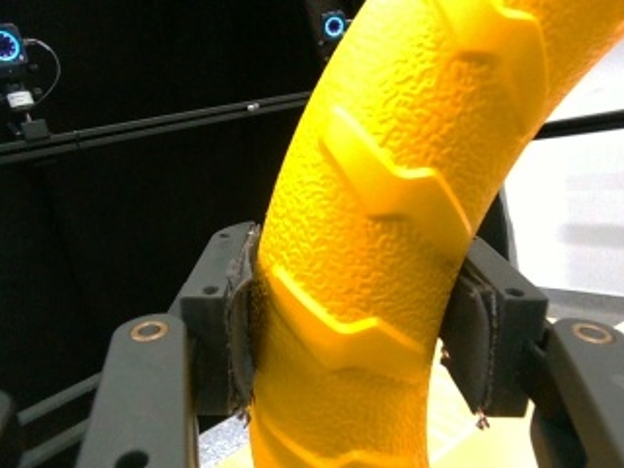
Question: Can you tell how much farther the camera is from the spot at (x=554, y=160) than from the spot at (x=387, y=86)?
Answer: Relative to the camera, the spot at (x=554, y=160) is deeper than the spot at (x=387, y=86) by 1472 millimetres.

Question: what is distance of the spot at (x=605, y=314) to the camera
Answer: From the viewpoint of this photo, the spot at (x=605, y=314) is 1602 millimetres away.

Question: In this picture, how far from the camera is the spot at (x=137, y=86)?
Answer: The spot at (x=137, y=86) lies at roughly 1028 millimetres from the camera.

Question: Where along the depth axis is the spot at (x=275, y=410), counting from the camera?
Answer: Along the camera's viewing axis, the spot at (x=275, y=410) is 88 millimetres out.

Question: What is the depth value of the spot at (x=621, y=357)?
Answer: The spot at (x=621, y=357) lies at roughly 65 millimetres from the camera.

